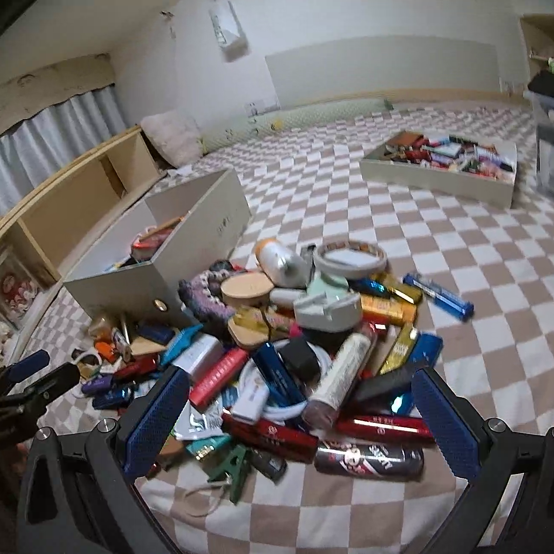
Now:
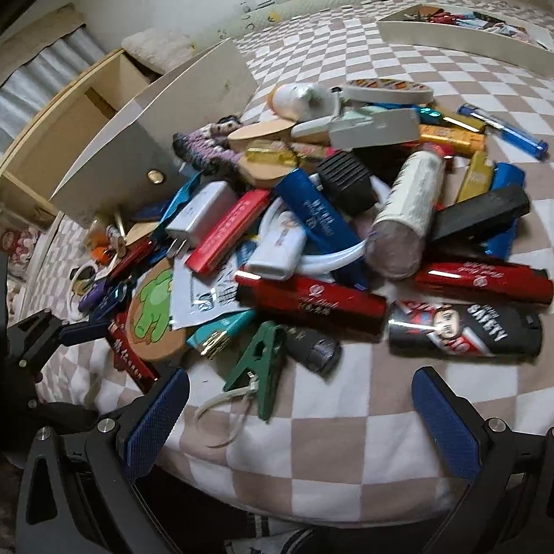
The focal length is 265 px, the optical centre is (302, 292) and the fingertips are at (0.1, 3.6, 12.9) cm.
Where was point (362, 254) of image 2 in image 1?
[301, 413]
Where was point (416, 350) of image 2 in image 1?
[332, 470]
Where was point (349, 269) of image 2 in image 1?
[294, 418]
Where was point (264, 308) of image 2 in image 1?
[239, 436]
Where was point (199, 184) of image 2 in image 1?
[198, 334]
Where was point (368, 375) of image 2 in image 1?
[302, 482]
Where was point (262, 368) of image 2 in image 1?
[235, 472]
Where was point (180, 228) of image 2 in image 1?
[182, 368]
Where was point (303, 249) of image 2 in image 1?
[266, 401]
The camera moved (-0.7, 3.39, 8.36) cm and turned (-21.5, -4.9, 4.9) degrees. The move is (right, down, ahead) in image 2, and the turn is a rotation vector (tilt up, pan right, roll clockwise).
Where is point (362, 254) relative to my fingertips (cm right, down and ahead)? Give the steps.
Match in image 1: (301, 413)
Lens distortion: too large to triangulate
Estimated depth ≈ 12.8 cm
Right of the camera = (x - centre x) · depth / focal length = (362 - 302) · 12.8 / 265 = 2.9 cm
Down from the camera = (y - centre y) · depth / focal length = (254 - 292) · 12.8 / 265 = -1.8 cm
From the fingertips = (right, down, depth) - fingertips = (2.9, -1.8, 12.8) - (0.1, 3.6, 12.9) = (2.8, -5.4, -0.1) cm
Between the fingers? no
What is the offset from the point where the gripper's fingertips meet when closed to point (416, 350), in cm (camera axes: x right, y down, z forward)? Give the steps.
Match in image 1: (332, 470)
Lens distortion: large, but it has little effect on this depth
Corrected for the turn = (332, 470) rotated by (21.5, 4.9, -4.9) degrees = (358, 348)
Shift in x = 358 - 416 = -58 px
Pixels from centre = 358 - 302 = 56 px
Depth = (focal length · move right - pixels from centre · move ahead) / shift = (265 · (-0.7) - 56 · 8.36) / (-58) = (-185.5 - 468.16) / (-58) = -653.66 / (-58) = 11.3 cm
Right of the camera ≈ 5.4 cm
Down from the camera ≈ 2.7 cm
From the fingertips = (right, down, depth) - fingertips = (5.4, 2.7, 11.3) - (0.1, 3.6, 12.9) = (5.3, -0.9, -1.6) cm
Between the fingers? no
